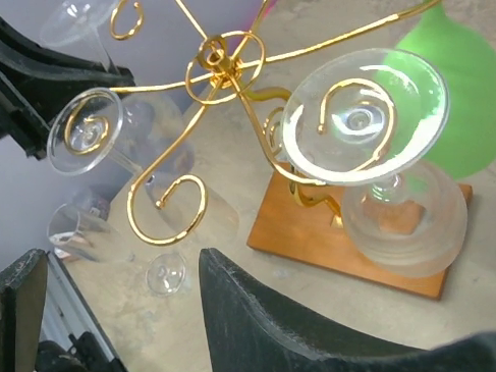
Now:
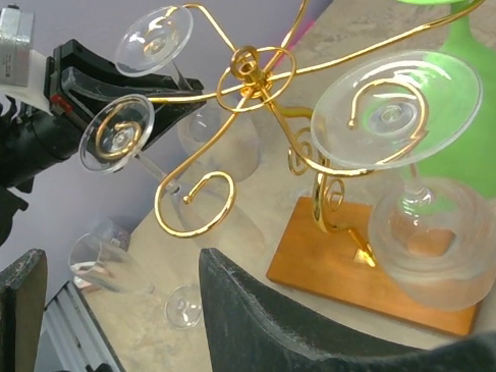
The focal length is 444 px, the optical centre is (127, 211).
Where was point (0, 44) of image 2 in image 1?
moved
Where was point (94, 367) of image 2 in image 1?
[77, 335]
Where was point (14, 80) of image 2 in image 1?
moved
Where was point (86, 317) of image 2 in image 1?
[68, 287]
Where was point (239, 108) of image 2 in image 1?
moved
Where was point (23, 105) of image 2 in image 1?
moved
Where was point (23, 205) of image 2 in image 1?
moved
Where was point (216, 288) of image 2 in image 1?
on the gripper
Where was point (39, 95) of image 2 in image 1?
moved
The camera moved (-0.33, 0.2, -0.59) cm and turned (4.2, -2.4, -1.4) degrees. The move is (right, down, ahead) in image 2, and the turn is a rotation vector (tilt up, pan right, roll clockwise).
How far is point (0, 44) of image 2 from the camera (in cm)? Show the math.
Match in image 1: it moved, so can't triangulate
Depth by eye ≈ 30.6 cm
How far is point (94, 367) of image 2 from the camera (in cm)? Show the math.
Match in image 1: (77, 335)
Lens distortion: small
Corrected for the turn = (77, 335) rotated by (-4.2, 2.4, 1.4) degrees = (91, 369)
Shift in x = 91 - 94 = -3 px, too small to triangulate
Depth by eye ≈ 70.8 cm
